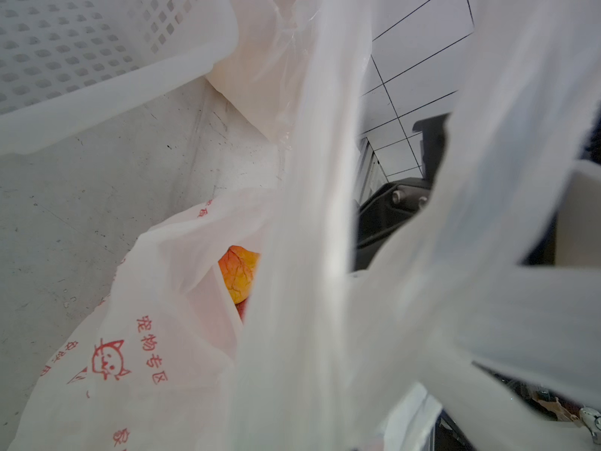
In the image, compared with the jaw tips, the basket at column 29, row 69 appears higher.
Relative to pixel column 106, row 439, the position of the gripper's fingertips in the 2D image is higher.
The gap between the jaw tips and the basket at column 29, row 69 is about 27.6 centimeters.
